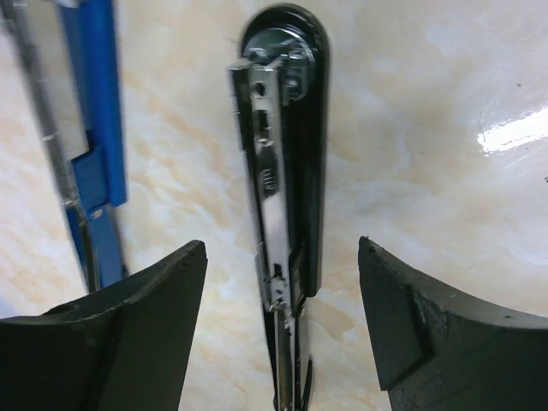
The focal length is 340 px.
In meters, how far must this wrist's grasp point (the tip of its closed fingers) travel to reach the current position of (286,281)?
0.03

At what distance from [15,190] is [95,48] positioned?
0.617 feet

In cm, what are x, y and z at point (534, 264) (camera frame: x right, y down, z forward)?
(11.4, 2.6, 14.7)

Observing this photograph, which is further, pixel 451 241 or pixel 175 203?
pixel 175 203

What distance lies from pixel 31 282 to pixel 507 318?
0.46 meters

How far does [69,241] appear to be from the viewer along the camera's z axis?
0.29 metres

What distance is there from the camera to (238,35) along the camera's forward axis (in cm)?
13.8

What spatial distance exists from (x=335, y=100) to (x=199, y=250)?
0.08m

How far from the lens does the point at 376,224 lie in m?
0.17

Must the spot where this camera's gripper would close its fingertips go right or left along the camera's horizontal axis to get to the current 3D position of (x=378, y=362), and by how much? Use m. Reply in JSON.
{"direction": "right", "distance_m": 0.034}

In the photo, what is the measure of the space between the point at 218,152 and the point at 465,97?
4.51 inches

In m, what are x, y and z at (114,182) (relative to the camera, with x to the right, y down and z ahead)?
(-0.103, -0.015, 0.209)

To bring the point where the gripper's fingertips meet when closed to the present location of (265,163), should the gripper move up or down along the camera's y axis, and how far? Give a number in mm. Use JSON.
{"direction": "up", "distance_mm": 36}

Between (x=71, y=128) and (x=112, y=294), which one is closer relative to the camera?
(x=112, y=294)

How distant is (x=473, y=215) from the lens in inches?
5.69

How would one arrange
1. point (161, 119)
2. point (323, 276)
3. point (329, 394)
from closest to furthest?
1. point (161, 119)
2. point (323, 276)
3. point (329, 394)

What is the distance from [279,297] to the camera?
180 mm

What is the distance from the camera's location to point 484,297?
16.6 cm

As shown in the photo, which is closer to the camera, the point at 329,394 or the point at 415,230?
the point at 415,230

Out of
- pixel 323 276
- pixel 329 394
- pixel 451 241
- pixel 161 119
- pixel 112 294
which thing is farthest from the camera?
pixel 329 394

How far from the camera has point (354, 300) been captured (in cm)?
20.1

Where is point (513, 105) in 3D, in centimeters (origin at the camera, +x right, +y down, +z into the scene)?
(8.3, -3.5, 11.7)

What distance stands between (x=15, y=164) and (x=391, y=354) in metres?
0.29

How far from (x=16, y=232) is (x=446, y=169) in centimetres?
37.2

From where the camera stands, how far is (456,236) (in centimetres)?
15.3

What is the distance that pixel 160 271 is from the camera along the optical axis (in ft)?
0.35

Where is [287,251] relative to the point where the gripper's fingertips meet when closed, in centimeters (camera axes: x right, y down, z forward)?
(0.3, 0.2, 1.0)
